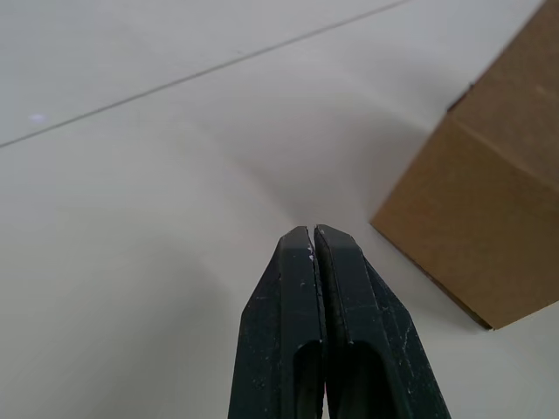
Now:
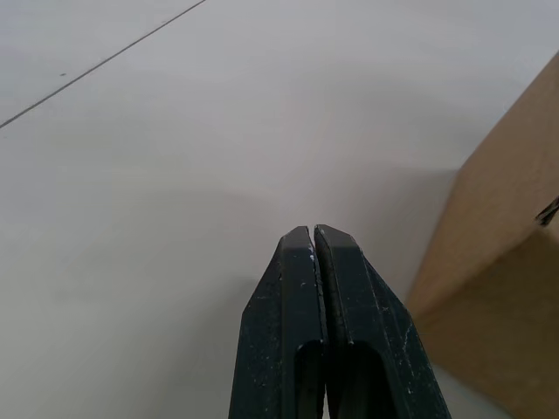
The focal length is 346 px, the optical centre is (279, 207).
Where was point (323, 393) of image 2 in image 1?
on the gripper
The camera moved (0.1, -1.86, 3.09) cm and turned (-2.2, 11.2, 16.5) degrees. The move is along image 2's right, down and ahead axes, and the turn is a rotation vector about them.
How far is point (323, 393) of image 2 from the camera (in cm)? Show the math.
Same point in image 1: it moves with the camera, so can't triangulate
Estimated depth ≈ 6.2 cm
